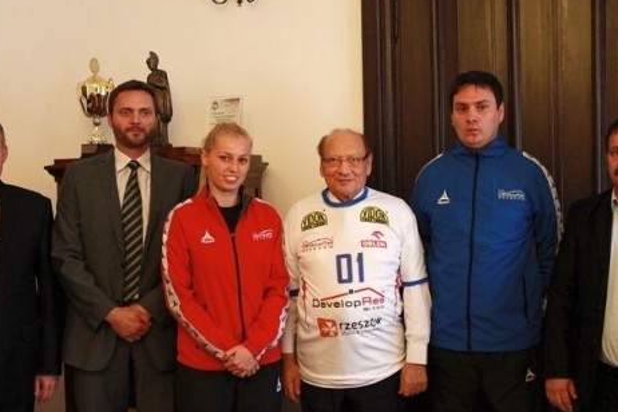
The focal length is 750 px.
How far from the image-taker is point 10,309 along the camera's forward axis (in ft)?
8.02

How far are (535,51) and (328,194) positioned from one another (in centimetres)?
96

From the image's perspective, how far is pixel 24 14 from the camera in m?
3.36

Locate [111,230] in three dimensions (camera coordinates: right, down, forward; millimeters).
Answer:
(-649, 82, 2478)

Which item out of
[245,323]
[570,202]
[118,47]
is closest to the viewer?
[245,323]

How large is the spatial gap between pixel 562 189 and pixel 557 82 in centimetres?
39

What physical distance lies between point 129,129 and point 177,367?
2.64 ft

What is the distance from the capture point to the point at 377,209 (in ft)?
7.84

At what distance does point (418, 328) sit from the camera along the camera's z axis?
93.0 inches

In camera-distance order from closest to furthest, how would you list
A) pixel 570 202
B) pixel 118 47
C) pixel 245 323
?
pixel 245 323 < pixel 570 202 < pixel 118 47

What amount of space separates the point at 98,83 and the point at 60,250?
895 mm

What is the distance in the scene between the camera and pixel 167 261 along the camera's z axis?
2.32 m

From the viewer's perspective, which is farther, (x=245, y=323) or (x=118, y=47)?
(x=118, y=47)

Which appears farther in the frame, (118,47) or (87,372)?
(118,47)

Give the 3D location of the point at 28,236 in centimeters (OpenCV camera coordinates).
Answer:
(-93, 10, 250)

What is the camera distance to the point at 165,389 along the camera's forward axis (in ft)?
8.11

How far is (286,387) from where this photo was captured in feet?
8.10

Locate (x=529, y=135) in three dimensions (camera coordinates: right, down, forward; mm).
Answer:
(804, -256, 2756)

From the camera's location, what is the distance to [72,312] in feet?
8.24

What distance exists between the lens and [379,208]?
2.39m

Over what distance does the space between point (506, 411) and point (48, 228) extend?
1619mm

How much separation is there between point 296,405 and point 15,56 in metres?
1.97
